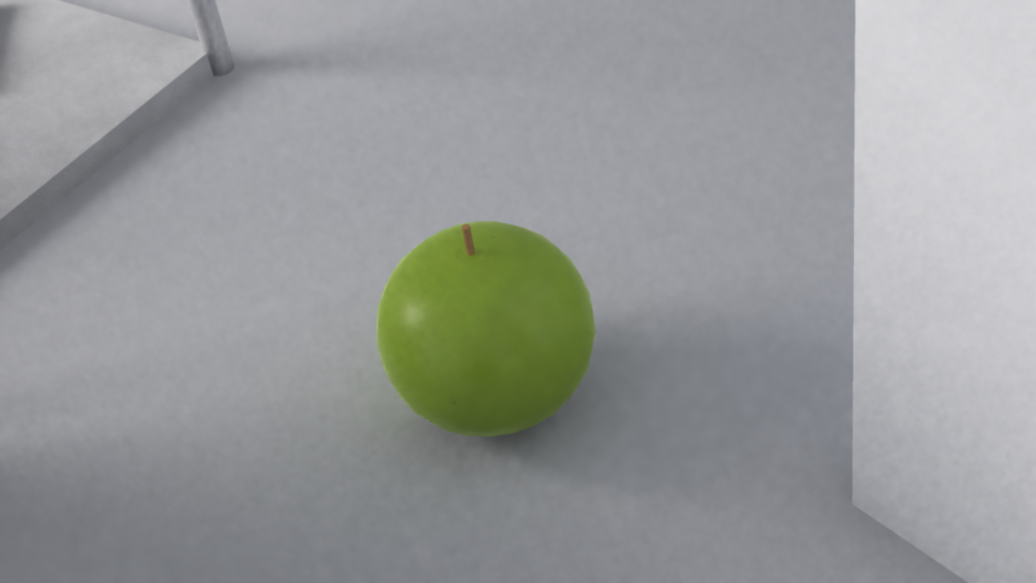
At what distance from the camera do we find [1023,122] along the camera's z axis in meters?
0.349

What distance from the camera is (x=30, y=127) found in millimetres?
665

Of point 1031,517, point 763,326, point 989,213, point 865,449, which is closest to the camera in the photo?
point 989,213

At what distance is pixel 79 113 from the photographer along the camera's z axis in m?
0.668

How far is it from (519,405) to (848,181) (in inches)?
6.73

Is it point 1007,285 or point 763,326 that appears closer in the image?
point 1007,285

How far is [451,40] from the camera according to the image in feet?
2.273

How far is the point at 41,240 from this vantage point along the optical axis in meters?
0.627

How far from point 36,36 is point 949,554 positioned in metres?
0.455

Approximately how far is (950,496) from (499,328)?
13.4cm

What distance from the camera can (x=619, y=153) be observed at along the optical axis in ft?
2.036

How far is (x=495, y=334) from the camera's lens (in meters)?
0.480

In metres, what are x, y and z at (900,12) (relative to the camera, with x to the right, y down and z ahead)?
(0.083, -0.060, 0.360)

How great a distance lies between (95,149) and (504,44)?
0.559ft

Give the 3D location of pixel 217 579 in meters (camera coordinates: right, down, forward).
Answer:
(-0.089, 0.086, 0.493)

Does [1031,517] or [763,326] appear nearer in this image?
[1031,517]

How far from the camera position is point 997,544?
437 millimetres

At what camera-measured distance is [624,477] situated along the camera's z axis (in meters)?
0.502

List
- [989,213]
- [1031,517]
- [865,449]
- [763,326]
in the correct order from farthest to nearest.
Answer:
1. [763,326]
2. [865,449]
3. [1031,517]
4. [989,213]

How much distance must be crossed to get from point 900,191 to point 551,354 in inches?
5.17

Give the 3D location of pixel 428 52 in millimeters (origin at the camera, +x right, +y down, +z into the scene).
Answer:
(-37, -99, 688)

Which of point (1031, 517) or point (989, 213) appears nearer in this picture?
point (989, 213)

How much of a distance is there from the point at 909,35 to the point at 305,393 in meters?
0.258
